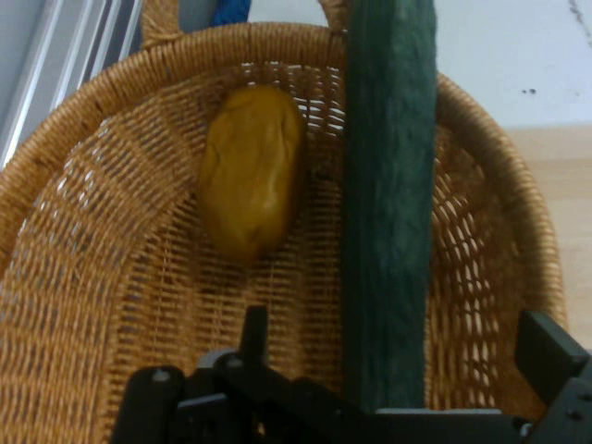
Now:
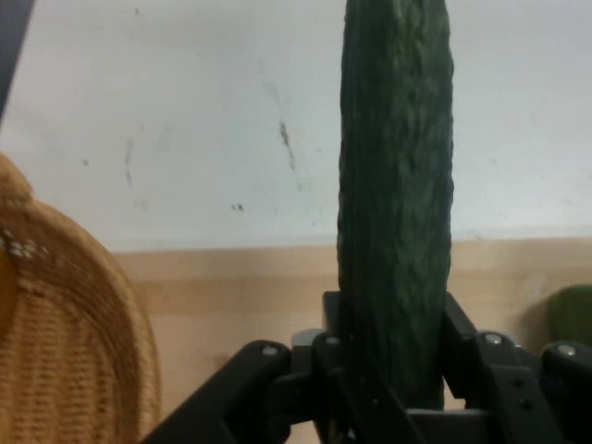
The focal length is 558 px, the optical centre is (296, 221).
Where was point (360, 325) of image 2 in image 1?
moved
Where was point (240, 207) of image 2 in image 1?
[533, 91]
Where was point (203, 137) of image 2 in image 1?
[477, 22]
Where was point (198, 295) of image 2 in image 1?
hidden
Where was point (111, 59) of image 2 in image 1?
out of view
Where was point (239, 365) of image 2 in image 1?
on the gripper
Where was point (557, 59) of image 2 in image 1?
out of view
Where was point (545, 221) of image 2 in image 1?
out of view
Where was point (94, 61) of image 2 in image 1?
out of view
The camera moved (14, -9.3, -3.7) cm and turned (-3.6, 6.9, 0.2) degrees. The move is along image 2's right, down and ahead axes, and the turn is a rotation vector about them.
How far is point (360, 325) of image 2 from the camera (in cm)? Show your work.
Same point in image 1: it moved, so can't triangulate
Depth: about 15.3 cm
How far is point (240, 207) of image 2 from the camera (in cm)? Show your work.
Same point in image 1: (533, 91)
Lens distortion: small
Corrected for the turn = (533, 91) rotated by (3.6, -6.9, -0.2) degrees = (460, 59)
Parallax in x = 460 - 240 = 220 px
Pixels from centre = 460 - 296 = 164 px
Depth = (focal length * move right - pixels from centre * move ahead) / parallax = (558 * 14 - 164 * (-3.7)) / 220 = (7812 - (-606.8)) / 220 = 8418.8 / 220 = 38.3 cm
